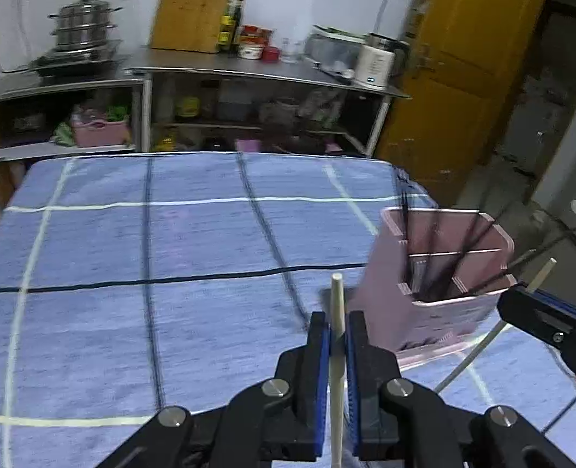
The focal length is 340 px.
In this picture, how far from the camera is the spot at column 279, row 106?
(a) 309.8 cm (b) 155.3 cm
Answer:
(b)
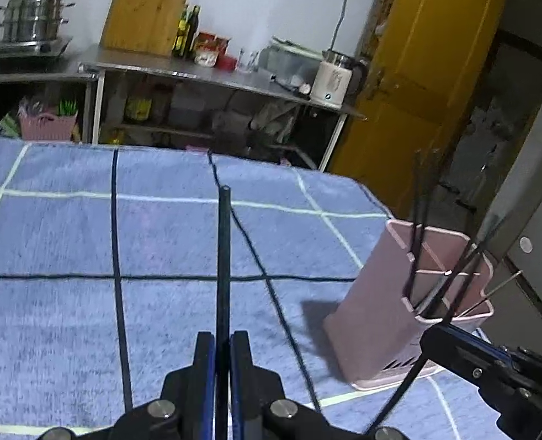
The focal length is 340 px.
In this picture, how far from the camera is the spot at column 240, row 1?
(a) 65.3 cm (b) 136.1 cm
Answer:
(b)
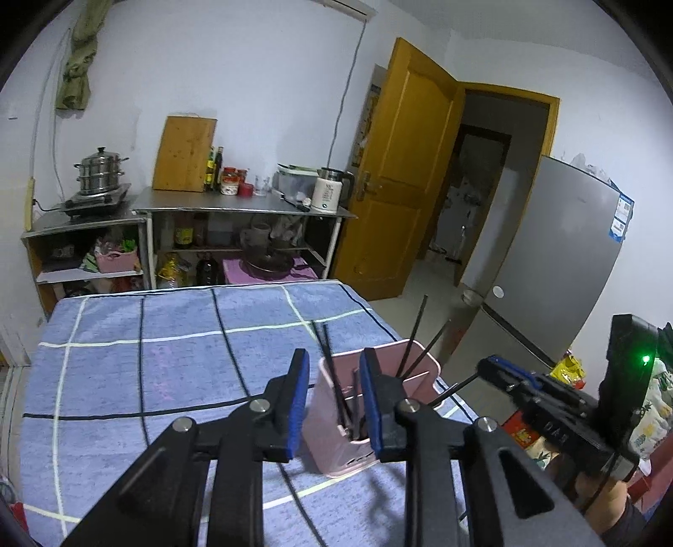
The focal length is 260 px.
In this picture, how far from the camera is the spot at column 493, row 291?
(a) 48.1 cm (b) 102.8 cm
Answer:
(b)
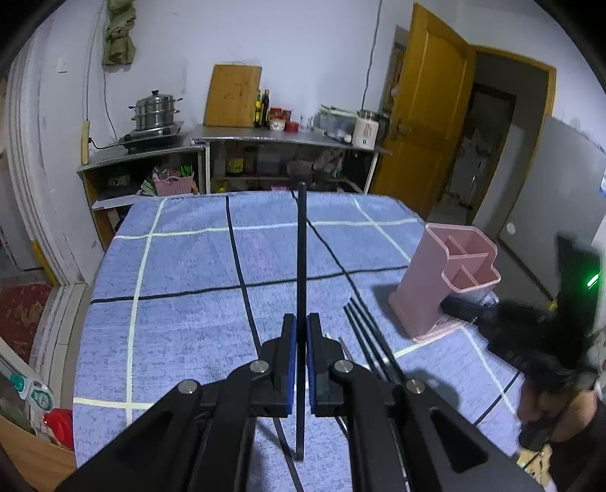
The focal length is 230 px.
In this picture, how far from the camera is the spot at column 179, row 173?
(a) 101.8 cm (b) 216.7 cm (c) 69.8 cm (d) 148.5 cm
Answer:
(a)
